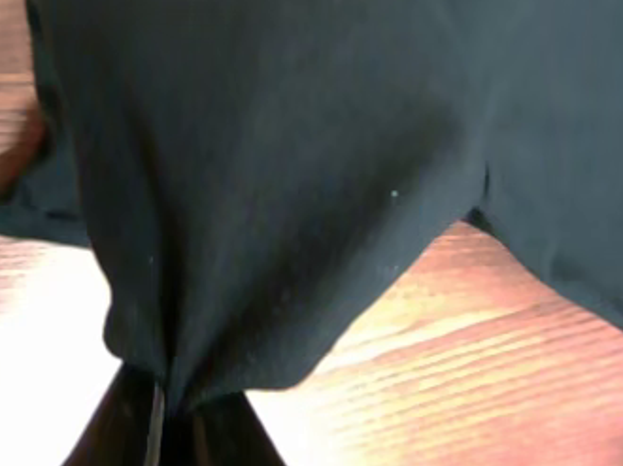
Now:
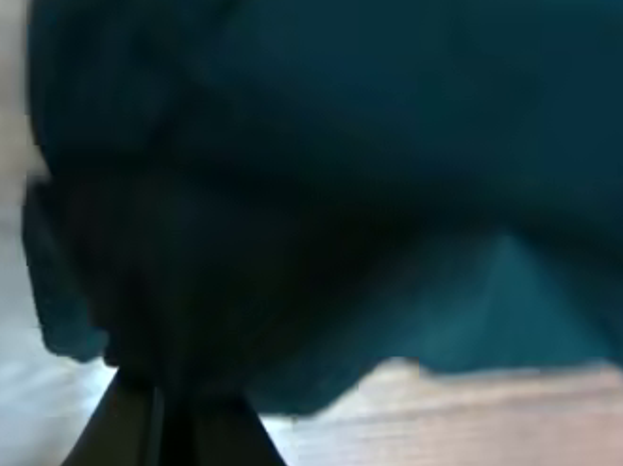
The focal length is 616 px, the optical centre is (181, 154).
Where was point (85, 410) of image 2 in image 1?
out of view
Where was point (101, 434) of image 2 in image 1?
on the gripper
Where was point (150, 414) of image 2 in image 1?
on the gripper
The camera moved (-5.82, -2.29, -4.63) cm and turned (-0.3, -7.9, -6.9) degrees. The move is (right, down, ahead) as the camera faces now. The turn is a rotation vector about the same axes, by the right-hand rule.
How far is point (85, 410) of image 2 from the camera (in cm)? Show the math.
In image 1: out of view, so can't triangulate
Depth by eye ≈ 39.0 cm
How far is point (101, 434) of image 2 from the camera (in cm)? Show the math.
In image 1: it moves with the camera, so can't triangulate
Depth by eye ≈ 6.4 cm
